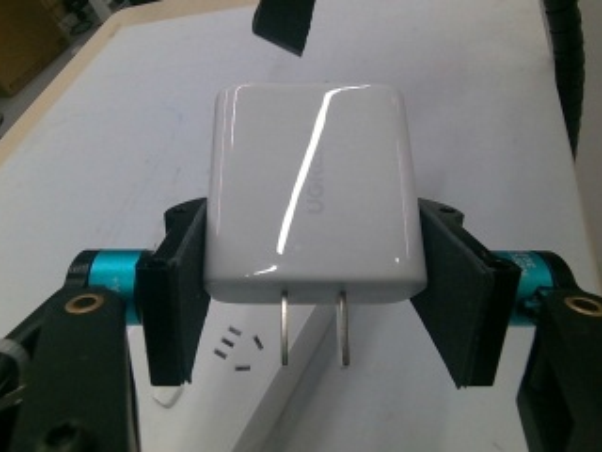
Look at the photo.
charger pixel: column 313, row 193
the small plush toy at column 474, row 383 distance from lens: Small plush toy not visible
the surface at column 130, row 46 compared to the surface at column 546, row 419, nearer: The surface at column 546, row 419
